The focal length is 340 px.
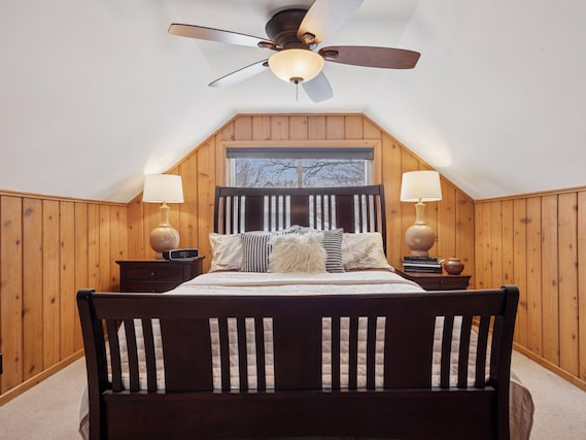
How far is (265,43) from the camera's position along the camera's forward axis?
1.98 meters

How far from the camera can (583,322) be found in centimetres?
238

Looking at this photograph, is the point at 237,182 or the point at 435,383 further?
the point at 237,182

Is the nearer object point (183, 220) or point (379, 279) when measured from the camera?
point (379, 279)

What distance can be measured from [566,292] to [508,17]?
2.02m

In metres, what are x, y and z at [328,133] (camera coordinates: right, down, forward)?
(0.41, -1.00, 3.95)

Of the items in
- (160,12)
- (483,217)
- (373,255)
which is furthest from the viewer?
(483,217)

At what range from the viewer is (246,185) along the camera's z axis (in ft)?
13.3

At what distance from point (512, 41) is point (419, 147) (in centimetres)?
185

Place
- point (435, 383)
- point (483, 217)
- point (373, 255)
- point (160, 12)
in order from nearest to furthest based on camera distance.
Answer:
point (435, 383)
point (160, 12)
point (373, 255)
point (483, 217)

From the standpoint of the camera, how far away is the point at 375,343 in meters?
1.35

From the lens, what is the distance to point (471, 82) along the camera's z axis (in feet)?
7.54

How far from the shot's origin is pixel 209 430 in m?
1.32

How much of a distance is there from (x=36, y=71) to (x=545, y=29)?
8.47 feet

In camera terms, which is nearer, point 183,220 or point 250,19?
point 250,19

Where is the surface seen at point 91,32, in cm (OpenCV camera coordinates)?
(-110, -102, 189)

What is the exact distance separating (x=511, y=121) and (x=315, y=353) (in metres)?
2.08

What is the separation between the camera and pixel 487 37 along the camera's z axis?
1.92 m

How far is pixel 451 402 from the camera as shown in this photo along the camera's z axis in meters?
1.32

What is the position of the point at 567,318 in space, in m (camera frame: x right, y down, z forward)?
(2.06, 0.74, 2.53)

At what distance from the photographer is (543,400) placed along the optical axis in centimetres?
224

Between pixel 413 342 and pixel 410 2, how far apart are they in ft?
6.46

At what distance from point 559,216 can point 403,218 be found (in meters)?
1.50
